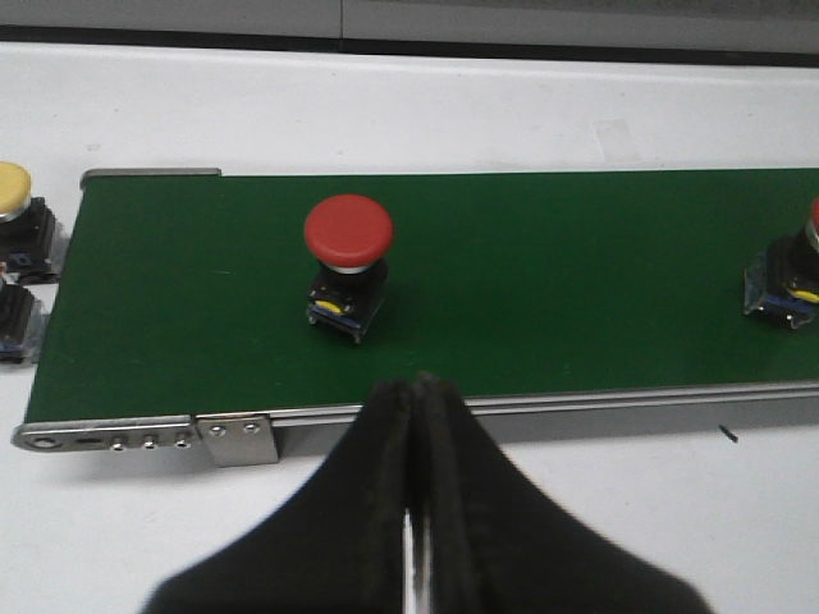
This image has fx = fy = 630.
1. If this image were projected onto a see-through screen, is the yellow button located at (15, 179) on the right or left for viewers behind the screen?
right
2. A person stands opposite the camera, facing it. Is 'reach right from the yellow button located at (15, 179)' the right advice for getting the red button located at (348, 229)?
no
